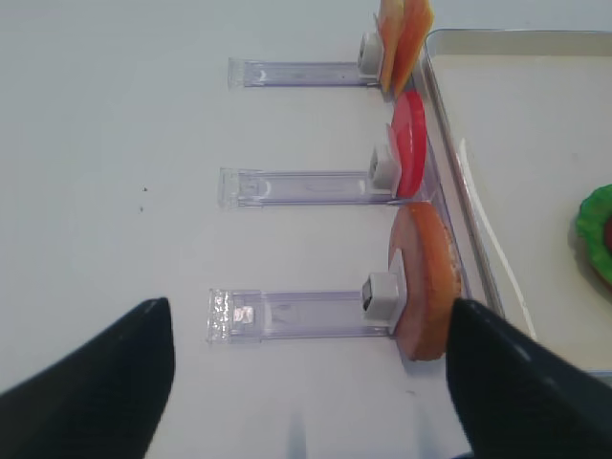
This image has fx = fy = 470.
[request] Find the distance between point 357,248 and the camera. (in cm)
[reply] 36.3
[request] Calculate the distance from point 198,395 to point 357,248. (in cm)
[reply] 15.3
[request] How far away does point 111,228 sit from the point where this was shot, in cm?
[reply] 36.7
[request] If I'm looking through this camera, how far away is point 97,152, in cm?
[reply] 41.3
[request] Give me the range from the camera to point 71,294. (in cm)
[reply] 33.3
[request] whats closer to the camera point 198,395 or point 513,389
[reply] point 513,389
